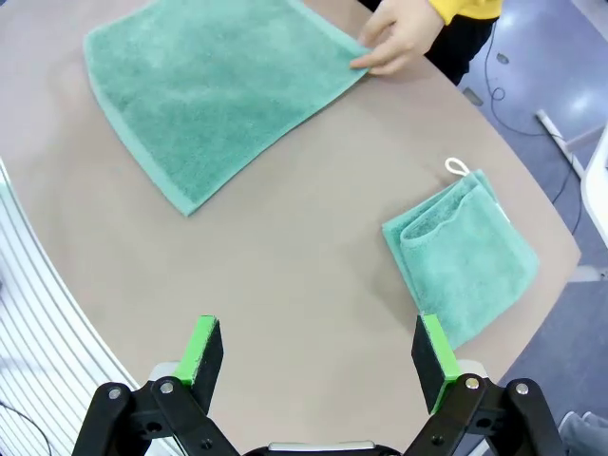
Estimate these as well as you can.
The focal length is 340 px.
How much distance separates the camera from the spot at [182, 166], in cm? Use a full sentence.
The range from the camera to the spot at [182, 166] is 40 cm.
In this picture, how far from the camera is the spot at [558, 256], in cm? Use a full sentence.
Seen from the camera, the spot at [558, 256] lies at a depth of 44 cm.
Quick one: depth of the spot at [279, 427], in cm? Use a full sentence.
Judging by eye, the spot at [279, 427] is 37 cm from the camera.
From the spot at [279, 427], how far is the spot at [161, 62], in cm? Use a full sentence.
The 3D distance between the spot at [279, 427] and the spot at [161, 62] comes to 52 cm.
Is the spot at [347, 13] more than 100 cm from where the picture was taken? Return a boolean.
False
